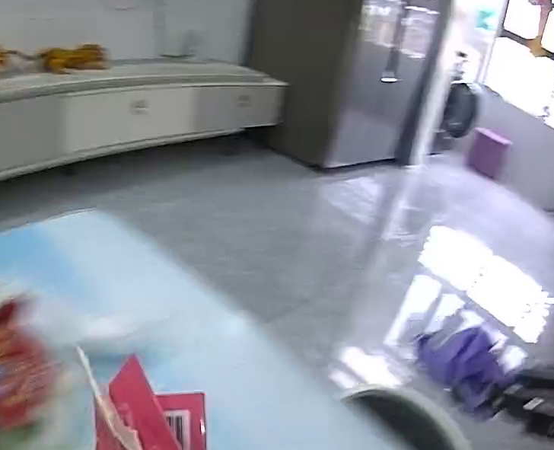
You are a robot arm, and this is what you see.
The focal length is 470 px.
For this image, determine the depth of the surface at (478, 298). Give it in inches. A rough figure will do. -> about 67 inches
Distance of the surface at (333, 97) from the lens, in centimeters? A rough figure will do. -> about 215 centimeters
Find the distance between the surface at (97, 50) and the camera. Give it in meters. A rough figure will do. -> about 1.54 meters
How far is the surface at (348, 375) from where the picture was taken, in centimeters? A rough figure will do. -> about 109 centimeters
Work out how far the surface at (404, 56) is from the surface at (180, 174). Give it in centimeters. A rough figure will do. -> about 146 centimeters
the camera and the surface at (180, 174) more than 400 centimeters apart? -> no
